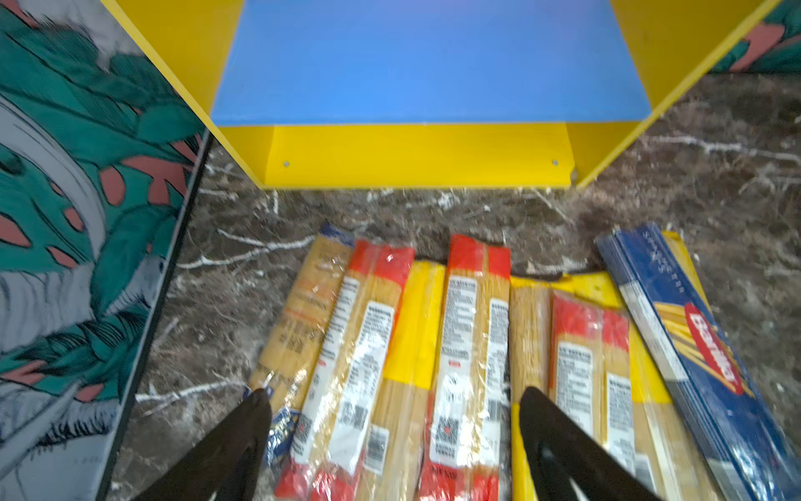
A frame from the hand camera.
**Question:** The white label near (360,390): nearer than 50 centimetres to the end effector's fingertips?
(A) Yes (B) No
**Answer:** (A)

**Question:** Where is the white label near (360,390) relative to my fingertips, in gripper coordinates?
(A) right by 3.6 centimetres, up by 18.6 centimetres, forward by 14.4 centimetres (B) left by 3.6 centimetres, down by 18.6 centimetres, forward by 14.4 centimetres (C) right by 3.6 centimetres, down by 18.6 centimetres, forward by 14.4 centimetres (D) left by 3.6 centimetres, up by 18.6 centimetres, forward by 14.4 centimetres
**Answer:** (B)

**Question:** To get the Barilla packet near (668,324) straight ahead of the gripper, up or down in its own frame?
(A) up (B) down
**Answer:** (B)

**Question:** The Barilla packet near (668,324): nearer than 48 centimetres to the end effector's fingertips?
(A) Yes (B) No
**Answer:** (A)

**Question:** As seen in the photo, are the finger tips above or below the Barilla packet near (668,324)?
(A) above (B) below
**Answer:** (B)

